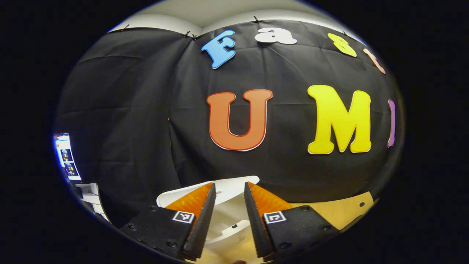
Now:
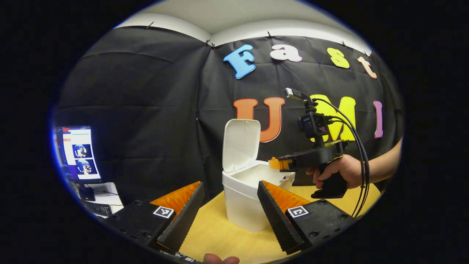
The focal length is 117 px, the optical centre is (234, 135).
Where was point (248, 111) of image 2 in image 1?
[222, 108]
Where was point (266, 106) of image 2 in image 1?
[247, 102]
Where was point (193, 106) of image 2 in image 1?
[165, 105]
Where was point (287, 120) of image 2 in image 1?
[275, 122]
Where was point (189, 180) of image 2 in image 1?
[165, 184]
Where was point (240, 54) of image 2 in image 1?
[219, 41]
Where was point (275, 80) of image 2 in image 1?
[261, 67]
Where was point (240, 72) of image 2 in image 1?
[217, 61]
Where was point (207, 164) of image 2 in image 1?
[181, 171]
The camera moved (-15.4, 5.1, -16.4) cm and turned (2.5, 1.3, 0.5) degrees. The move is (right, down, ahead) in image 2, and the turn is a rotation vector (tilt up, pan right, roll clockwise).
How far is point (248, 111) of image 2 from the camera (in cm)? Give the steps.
In image 1: (222, 108)
Lens distortion: small
Corrected for the turn = (222, 108) rotated by (-2.5, -1.3, -0.5) degrees = (219, 113)
Disparity in x = 219 - 248 = -29 px
Pixels from centre = 219 - 234 = -15 px
Depth = (focal length × move right - pixels from centre × move ahead) / disparity = (117 × (-15.4) - (-15) × (-16.4)) / (-29) = (-1801.8 - 246) / (-29) = -2047.8 / (-29) = 70.6 cm
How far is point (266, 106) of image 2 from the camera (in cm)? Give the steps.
In image 1: (247, 102)
Lens distortion: too large to triangulate
Depth ≈ 67.4 cm
